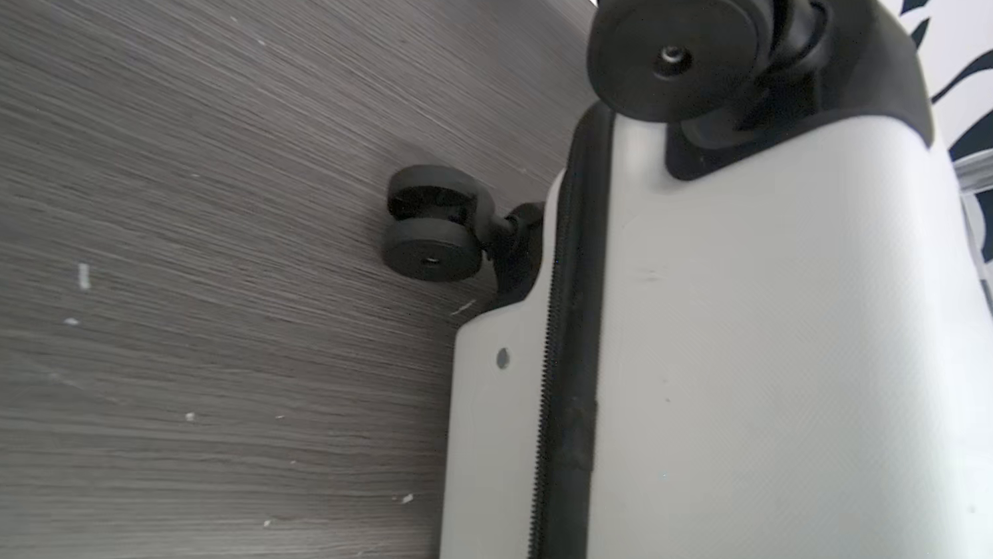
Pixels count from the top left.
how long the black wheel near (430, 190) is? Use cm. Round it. ~6 cm.
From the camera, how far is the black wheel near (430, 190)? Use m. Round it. ~0.24 m.
